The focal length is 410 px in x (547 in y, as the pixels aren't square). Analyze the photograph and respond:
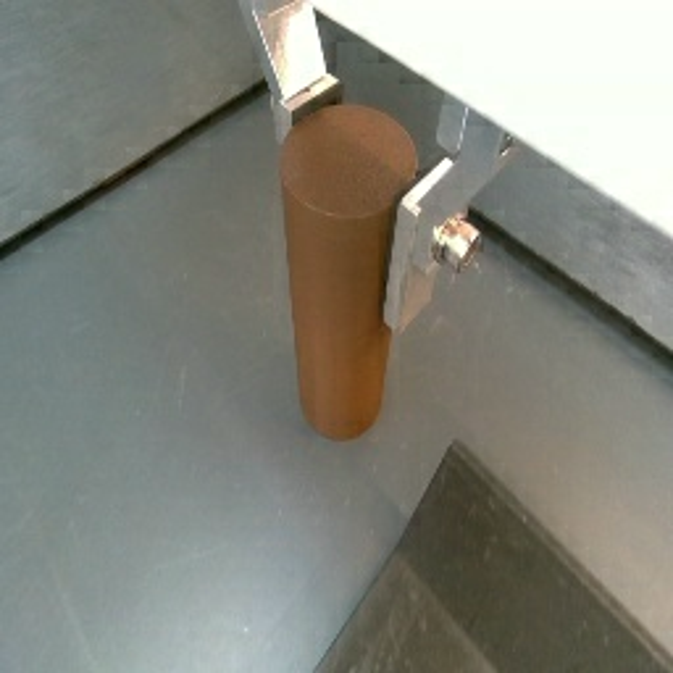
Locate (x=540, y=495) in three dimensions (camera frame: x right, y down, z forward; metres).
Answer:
(0.091, 0.051, 0.176)

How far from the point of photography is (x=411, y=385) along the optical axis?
0.666 feet

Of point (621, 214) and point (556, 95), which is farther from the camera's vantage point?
point (621, 214)

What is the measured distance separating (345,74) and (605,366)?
0.720 feet

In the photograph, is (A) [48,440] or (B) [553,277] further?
(B) [553,277]

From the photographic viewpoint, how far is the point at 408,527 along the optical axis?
0.516 feet

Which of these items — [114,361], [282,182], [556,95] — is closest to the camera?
[556,95]

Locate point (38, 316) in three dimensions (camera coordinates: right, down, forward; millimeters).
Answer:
(-161, -9, 225)

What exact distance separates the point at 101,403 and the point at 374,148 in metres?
0.160

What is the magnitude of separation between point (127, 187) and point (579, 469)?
292 millimetres

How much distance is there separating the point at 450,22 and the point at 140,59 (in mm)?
271

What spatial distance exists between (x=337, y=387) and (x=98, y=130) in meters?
0.219

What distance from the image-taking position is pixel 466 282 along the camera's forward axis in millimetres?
234

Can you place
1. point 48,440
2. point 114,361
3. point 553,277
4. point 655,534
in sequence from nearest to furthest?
point 655,534
point 48,440
point 114,361
point 553,277

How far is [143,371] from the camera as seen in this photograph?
20.8 cm

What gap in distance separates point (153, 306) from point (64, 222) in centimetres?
9.0

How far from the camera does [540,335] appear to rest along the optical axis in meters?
0.216

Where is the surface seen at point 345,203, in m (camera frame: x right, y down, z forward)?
(0.005, -0.028, 0.114)

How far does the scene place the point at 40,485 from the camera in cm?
18.1

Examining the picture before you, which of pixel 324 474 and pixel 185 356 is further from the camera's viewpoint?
pixel 185 356

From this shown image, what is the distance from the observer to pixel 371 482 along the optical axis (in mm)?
180

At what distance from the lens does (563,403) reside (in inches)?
7.76

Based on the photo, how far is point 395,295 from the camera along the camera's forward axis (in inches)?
5.13
